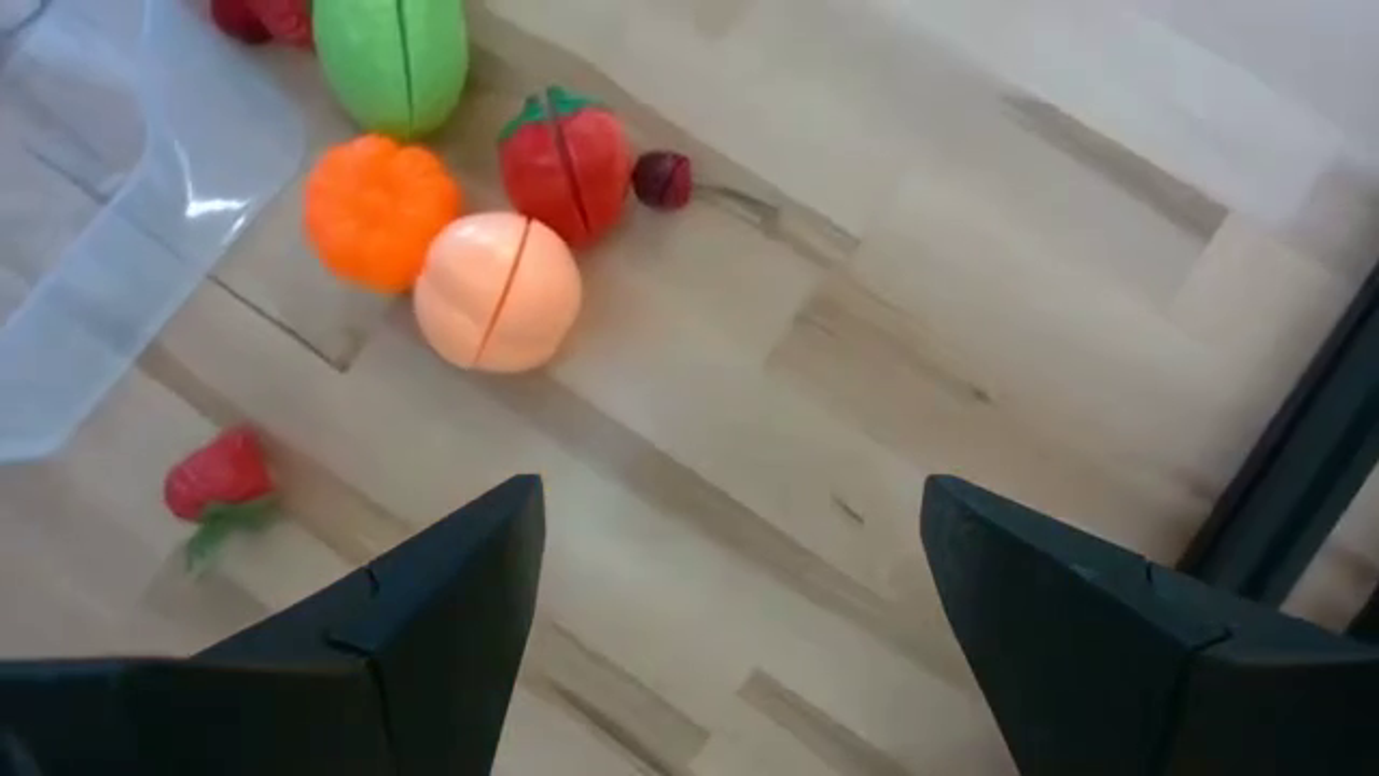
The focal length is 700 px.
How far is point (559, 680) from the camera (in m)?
0.248
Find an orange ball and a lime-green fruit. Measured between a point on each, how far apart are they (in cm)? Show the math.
Orange ball: pixel (496, 294), depth ≈ 20.8 cm
Lime-green fruit: pixel (391, 42), depth ≈ 22.1 cm
Gap in the image plane ≈ 9.1 cm
Depth gap = 22.1 - 20.8 = 1.3 cm
Distance = sqrt(gap in the image plane^2 + depth gap^2) = sqrt(9.1^2 + 1.3^2) = 9.2 cm
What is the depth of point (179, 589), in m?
0.262
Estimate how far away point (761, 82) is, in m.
0.252
